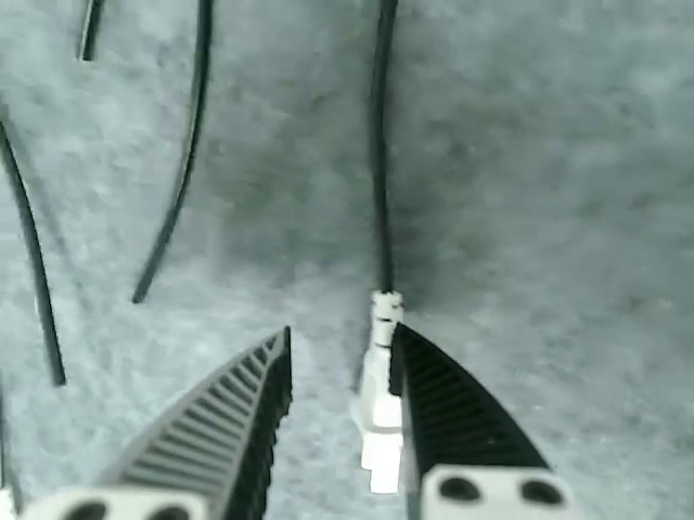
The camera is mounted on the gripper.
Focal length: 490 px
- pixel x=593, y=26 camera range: 4 in
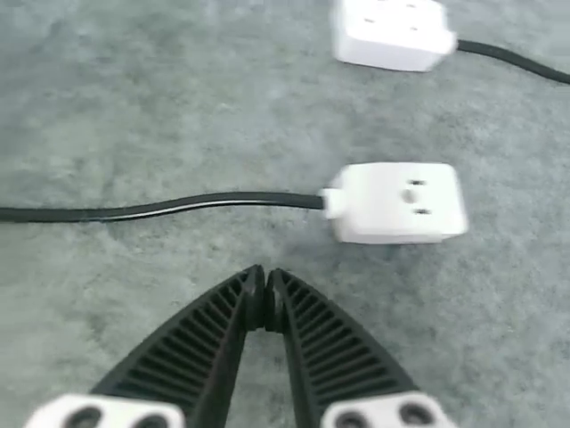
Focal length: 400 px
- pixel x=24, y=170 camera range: 6 in
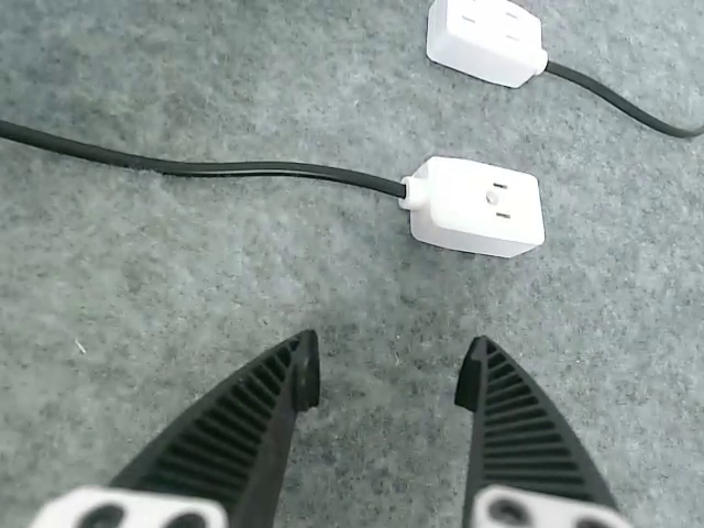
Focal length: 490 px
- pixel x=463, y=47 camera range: 8 in
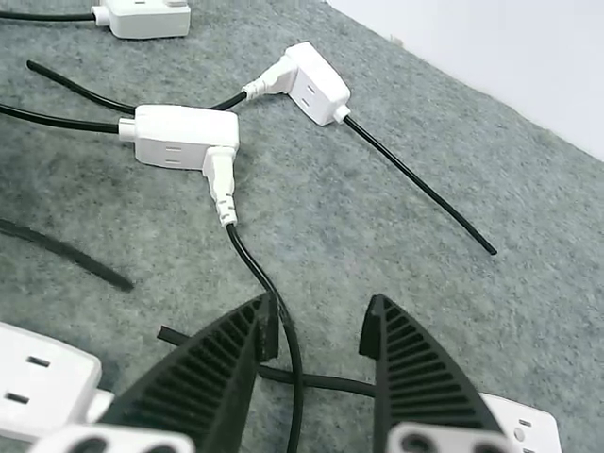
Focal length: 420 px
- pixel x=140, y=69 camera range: 10 in
